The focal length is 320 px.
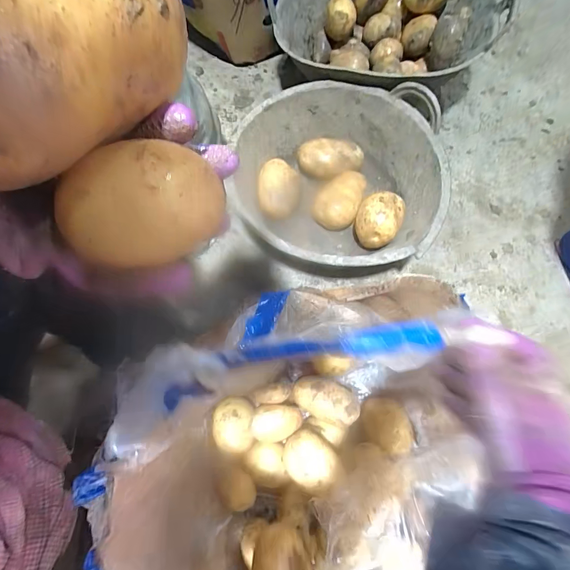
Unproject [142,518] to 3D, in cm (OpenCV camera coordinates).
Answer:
(-15.2, 25.0, 34.0)

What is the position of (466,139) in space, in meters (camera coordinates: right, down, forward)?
(0.417, -0.333, 0.731)

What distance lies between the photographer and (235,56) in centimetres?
78.4

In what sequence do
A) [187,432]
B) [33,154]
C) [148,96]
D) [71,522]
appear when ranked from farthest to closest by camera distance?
[187,432]
[71,522]
[148,96]
[33,154]

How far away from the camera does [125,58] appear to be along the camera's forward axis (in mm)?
108

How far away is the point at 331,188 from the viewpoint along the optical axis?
624 millimetres

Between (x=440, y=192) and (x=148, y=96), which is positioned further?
(x=440, y=192)

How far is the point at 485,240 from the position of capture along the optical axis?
661 mm

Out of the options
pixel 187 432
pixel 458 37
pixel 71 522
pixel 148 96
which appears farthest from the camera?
pixel 458 37

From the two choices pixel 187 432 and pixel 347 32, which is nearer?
pixel 187 432

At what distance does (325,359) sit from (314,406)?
0.248 ft

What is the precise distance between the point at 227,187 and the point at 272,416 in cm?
38.4

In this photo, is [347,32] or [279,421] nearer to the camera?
[279,421]

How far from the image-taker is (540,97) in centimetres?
77.1

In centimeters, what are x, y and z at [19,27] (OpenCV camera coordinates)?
(-6.9, -6.7, 8.3)

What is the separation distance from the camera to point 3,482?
293 millimetres

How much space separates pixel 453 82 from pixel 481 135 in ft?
0.49

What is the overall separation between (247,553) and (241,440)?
144 millimetres

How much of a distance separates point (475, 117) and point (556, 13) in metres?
0.45

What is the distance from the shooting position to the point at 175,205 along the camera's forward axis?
0.13 m

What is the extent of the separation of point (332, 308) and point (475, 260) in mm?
457

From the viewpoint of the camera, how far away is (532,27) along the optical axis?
83.0cm

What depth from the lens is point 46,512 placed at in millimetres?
334
